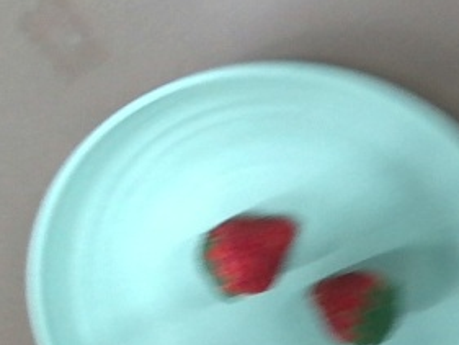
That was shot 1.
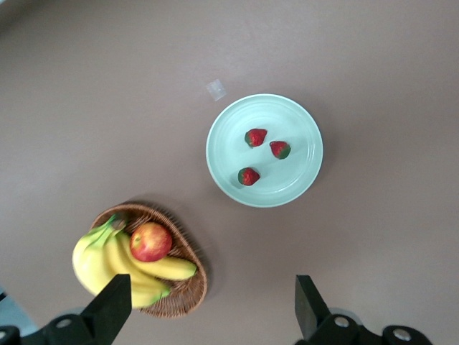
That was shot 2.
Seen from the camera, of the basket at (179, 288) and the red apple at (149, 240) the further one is the basket.
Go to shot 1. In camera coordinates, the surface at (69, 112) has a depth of 25.9 cm.
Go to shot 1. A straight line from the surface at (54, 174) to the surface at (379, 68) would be 13.4 cm long.
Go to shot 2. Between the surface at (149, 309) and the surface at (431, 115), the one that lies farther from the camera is the surface at (149, 309).
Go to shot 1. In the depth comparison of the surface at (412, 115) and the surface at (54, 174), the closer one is the surface at (412, 115).
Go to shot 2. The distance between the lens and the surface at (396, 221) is 51.1 cm.
